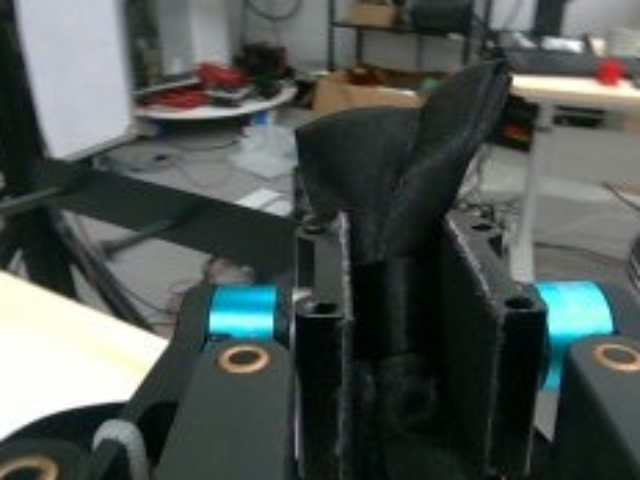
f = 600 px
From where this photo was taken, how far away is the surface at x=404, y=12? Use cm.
298.8 centimeters
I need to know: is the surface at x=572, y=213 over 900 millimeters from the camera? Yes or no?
yes
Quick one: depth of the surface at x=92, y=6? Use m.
2.251 meters
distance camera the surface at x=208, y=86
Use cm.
299.2 centimeters
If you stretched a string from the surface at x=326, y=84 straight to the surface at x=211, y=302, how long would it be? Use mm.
2719 millimeters
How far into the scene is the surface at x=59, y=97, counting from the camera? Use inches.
88.5 inches
